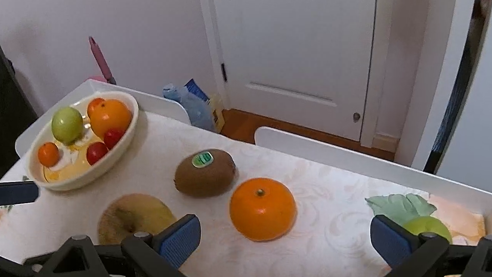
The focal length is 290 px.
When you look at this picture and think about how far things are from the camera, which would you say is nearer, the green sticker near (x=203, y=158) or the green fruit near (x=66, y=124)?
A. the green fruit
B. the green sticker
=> B. the green sticker
